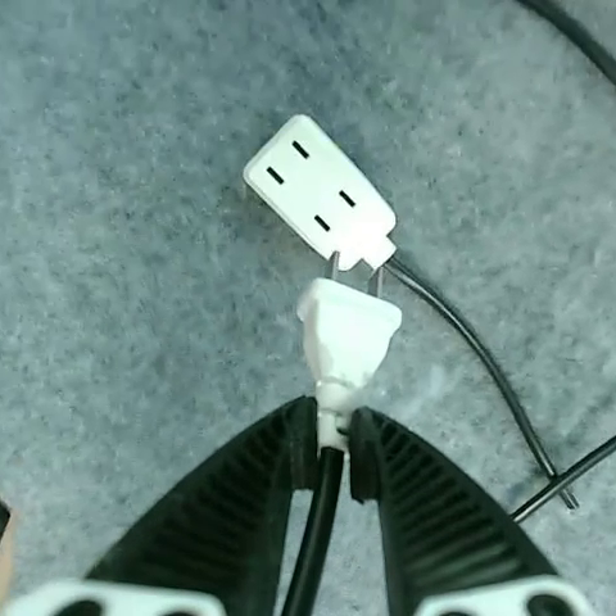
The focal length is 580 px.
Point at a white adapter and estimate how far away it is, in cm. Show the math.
Pixel: (300, 173)
Endpoints: (269, 141), (386, 258)
Size in the image = sqrt((386 - 269)**2 + (258 - 141)**2) = 165 px
True size ~ 5.6 cm
Distance = focal length * true size / size in the image = 580 * 5.6 / 165 = 19.7 cm
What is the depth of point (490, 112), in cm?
20.7
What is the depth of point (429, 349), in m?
0.224
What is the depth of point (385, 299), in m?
0.219
